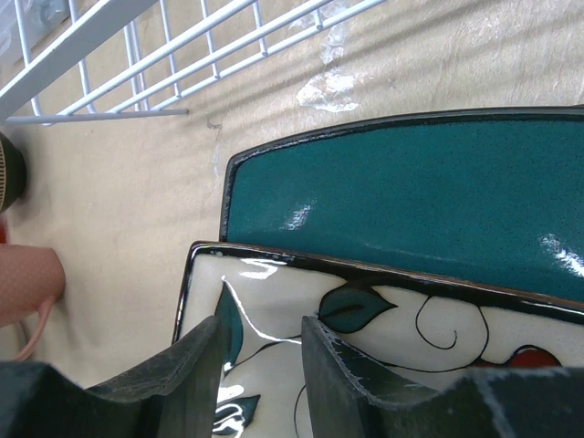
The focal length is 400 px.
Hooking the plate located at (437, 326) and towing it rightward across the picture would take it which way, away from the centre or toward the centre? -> away from the centre
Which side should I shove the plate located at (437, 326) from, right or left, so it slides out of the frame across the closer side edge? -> left
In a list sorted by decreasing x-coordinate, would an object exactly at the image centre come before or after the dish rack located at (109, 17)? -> before
